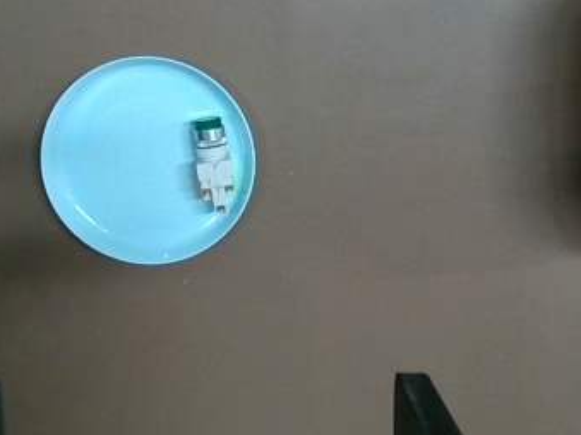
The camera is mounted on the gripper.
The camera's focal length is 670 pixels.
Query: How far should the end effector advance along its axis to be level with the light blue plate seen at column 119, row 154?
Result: roughly 423 mm
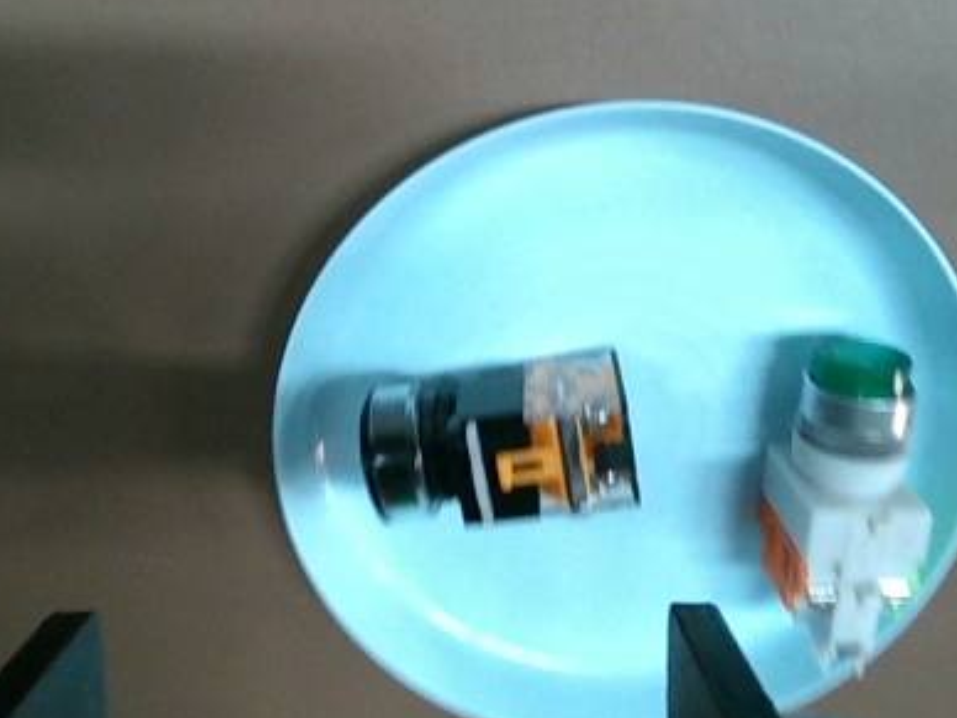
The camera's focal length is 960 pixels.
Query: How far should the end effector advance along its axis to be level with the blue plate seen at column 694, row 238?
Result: roughly 87 mm
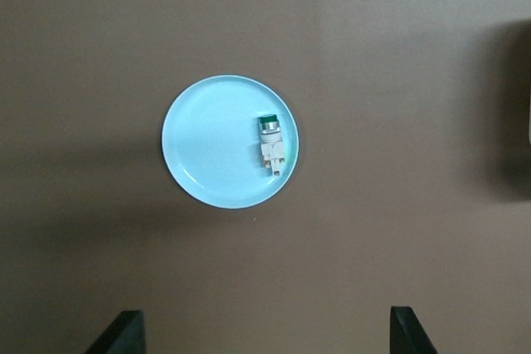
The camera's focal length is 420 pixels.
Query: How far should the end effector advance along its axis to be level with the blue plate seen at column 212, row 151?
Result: roughly 421 mm
